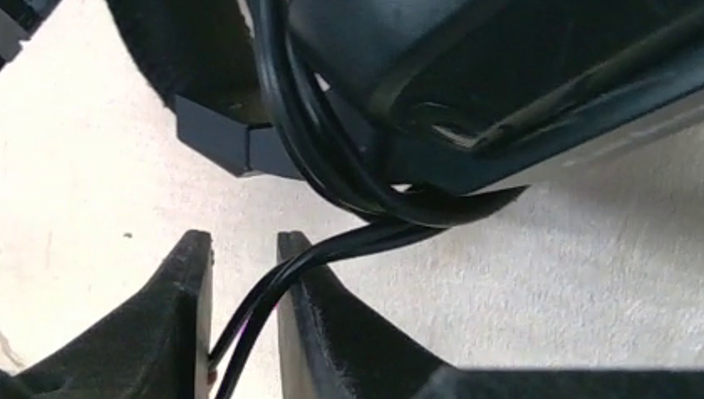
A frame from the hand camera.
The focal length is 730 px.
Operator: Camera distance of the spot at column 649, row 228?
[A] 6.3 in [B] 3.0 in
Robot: A
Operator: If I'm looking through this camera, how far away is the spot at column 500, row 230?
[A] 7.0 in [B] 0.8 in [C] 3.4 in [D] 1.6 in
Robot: A
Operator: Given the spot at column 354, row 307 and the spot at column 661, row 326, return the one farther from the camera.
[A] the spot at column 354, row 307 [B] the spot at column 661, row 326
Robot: B
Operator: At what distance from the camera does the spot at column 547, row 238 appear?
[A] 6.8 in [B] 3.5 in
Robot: A
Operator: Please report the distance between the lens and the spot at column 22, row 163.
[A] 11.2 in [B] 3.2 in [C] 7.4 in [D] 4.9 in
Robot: A
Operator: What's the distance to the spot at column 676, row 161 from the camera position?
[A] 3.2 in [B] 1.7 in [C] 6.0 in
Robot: C
